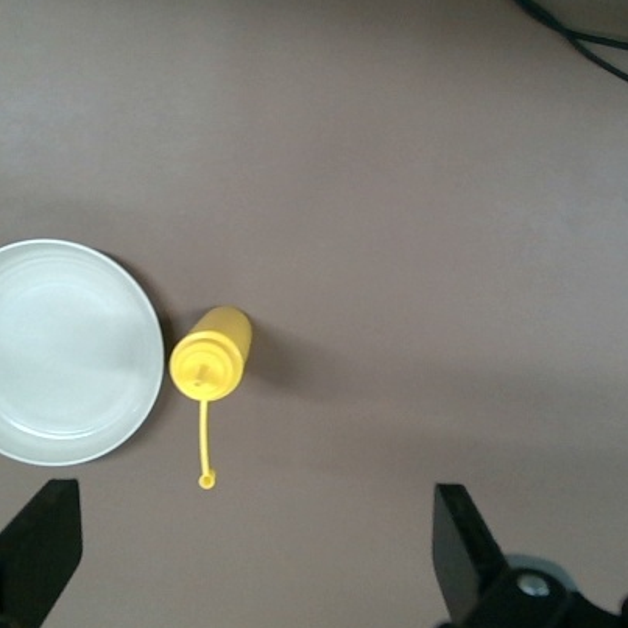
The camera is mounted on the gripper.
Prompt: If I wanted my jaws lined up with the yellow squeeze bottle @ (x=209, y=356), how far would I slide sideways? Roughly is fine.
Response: Left by 0.05 m

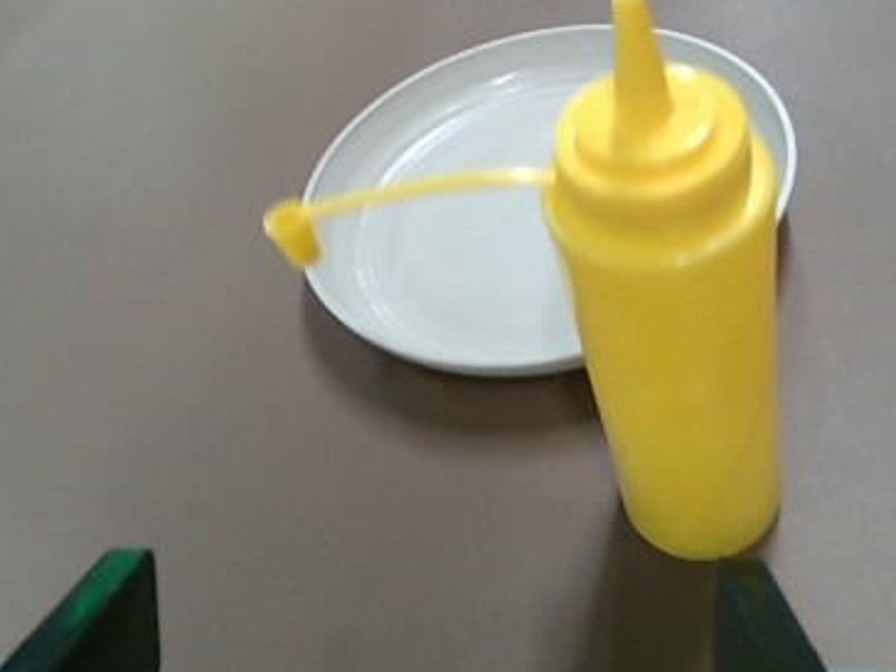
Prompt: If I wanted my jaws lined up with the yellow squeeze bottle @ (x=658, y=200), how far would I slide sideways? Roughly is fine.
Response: Right by 0.04 m

